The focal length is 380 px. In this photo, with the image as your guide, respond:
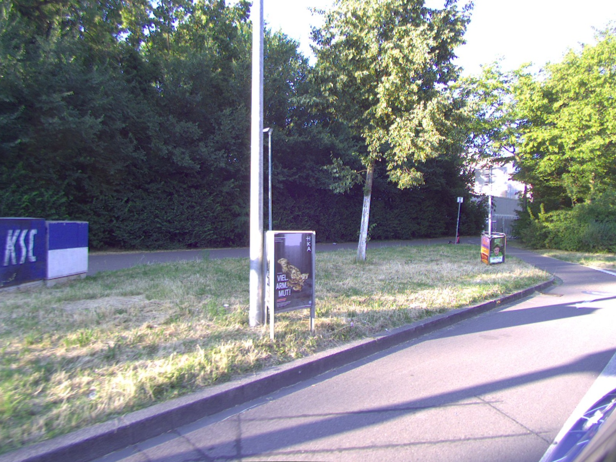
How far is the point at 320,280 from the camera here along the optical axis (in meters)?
8.10

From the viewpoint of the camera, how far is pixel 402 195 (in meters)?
28.3

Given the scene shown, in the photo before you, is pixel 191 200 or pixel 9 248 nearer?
pixel 9 248

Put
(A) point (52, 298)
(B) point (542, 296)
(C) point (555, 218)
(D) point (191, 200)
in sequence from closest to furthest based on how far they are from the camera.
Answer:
(A) point (52, 298) → (B) point (542, 296) → (D) point (191, 200) → (C) point (555, 218)

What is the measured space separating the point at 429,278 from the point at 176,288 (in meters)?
5.81

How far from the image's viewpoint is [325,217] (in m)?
22.6

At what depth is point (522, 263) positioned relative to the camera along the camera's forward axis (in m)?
12.7

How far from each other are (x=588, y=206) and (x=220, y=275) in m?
20.0

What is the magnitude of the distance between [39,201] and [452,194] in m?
31.7

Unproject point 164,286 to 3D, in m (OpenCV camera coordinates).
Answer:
(-2.58, 0.95, 6.71)

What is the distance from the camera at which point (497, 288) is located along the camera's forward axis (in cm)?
817

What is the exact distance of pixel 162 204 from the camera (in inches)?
630

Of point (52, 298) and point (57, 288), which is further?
point (57, 288)

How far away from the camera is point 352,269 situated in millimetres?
10228

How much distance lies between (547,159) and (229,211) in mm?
17816

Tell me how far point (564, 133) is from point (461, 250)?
10.3 meters

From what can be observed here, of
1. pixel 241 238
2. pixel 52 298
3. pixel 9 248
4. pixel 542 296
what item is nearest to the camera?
pixel 52 298

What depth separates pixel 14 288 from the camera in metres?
6.28

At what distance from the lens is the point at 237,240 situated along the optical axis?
18932mm

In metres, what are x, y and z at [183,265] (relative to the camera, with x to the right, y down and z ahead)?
(-3.22, 0.87, 9.71)

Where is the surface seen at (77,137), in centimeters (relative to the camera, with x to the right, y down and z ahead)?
(-877, -341, 1399)

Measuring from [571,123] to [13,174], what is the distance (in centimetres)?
2529
